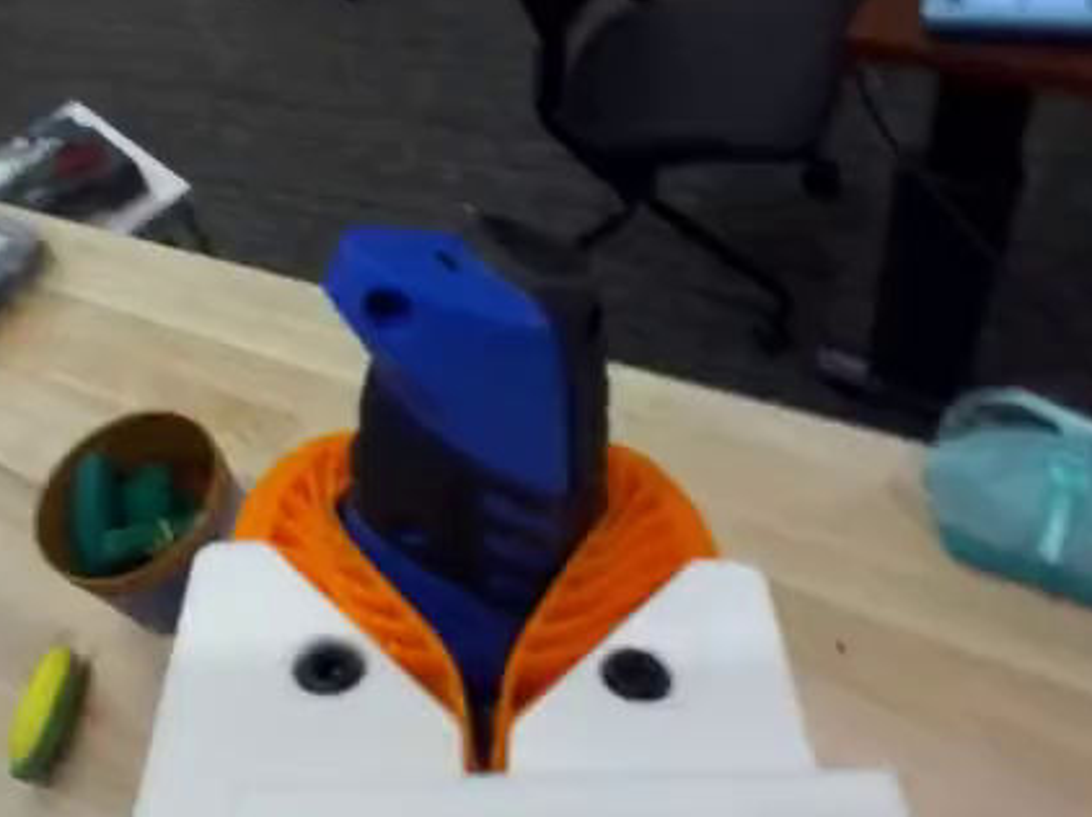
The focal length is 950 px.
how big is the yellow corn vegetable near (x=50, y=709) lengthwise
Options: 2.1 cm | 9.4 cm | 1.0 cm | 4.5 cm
9.4 cm
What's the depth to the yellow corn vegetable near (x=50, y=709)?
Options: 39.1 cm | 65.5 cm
65.5 cm
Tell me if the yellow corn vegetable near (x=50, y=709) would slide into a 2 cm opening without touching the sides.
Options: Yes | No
No
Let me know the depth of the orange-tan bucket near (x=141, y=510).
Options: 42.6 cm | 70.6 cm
70.6 cm
